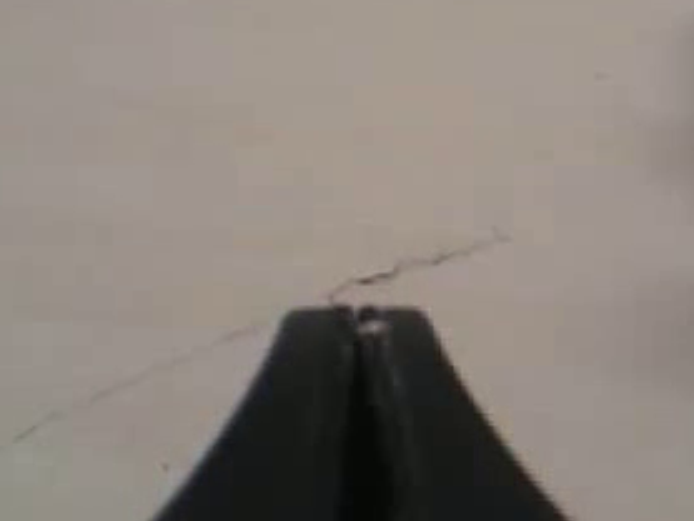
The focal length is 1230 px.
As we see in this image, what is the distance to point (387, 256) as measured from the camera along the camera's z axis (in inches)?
15.91

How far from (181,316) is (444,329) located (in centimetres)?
8.0

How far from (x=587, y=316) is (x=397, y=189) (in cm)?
8.2

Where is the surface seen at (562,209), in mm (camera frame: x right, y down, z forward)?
(74, -18, 425)

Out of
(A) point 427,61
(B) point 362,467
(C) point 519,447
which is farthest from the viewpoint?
(A) point 427,61

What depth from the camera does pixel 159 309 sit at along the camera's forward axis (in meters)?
0.385

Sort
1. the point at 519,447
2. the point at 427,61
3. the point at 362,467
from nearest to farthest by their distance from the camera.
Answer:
the point at 362,467 < the point at 519,447 < the point at 427,61

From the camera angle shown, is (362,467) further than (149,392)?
No

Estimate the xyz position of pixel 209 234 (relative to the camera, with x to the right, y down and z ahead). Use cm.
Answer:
(-4.5, -0.9, 41.0)

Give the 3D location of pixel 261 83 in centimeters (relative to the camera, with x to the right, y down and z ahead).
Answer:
(-3.3, -6.8, 47.4)

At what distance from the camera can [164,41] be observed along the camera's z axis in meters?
0.493

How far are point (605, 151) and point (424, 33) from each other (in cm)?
10.0

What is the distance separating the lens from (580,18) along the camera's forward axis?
0.520 metres

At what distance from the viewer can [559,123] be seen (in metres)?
0.462

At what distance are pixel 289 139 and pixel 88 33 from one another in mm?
107

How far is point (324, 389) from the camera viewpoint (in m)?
0.100

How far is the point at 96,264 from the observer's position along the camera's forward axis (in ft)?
1.306

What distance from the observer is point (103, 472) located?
0.341 m

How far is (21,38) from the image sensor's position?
0.490m

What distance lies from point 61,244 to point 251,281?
64mm

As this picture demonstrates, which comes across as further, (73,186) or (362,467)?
(73,186)

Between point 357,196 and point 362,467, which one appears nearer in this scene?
point 362,467

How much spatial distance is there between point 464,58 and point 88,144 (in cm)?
15.5
